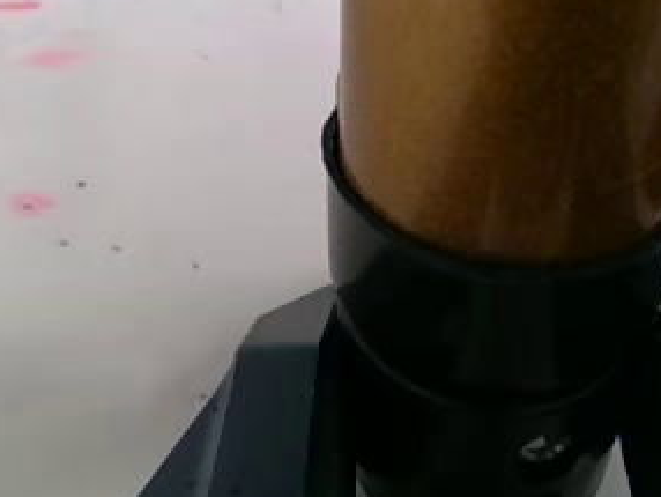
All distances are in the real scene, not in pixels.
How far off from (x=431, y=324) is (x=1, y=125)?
9.8cm

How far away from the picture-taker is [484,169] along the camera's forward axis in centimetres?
6.1

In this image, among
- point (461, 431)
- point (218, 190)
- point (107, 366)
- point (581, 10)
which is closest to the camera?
point (581, 10)

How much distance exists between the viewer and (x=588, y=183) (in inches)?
2.37

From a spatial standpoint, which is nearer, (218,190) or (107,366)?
(107,366)

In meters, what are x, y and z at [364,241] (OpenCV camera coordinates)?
(0.003, -0.001, 0.070)

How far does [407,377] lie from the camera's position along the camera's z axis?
77mm

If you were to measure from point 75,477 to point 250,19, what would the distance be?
0.09m

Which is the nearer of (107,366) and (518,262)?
(518,262)

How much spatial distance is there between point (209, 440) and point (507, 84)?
0.119 ft

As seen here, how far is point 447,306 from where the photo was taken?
0.07 metres

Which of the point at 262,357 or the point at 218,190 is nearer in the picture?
the point at 262,357

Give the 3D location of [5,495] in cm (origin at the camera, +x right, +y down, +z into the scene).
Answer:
(-3.4, 2.6, 10.0)

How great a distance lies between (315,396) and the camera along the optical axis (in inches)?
2.91

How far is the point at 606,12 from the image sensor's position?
52 millimetres

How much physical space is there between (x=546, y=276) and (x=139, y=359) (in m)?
0.06

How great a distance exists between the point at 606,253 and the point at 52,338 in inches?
2.91

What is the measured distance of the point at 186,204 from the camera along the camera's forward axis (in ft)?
0.43

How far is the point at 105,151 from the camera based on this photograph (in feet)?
0.46

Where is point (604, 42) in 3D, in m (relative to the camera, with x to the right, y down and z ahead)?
(0.017, -0.012, 0.054)

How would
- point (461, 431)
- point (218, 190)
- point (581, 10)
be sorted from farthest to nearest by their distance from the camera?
1. point (218, 190)
2. point (461, 431)
3. point (581, 10)

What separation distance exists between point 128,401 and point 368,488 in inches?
1.22

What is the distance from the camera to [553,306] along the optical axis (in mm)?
66
